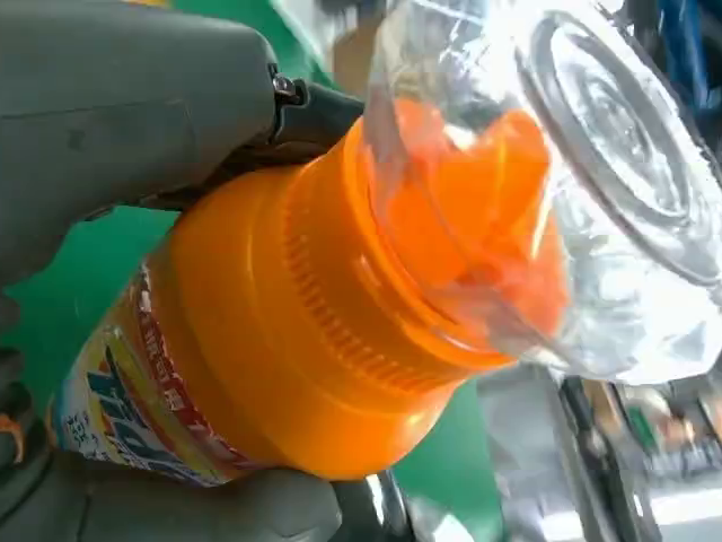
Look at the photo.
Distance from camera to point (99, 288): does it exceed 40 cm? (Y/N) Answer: N
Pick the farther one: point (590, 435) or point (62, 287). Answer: point (590, 435)
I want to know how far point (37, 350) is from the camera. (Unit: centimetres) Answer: 25.1
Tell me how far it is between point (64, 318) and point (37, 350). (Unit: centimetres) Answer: 2.6
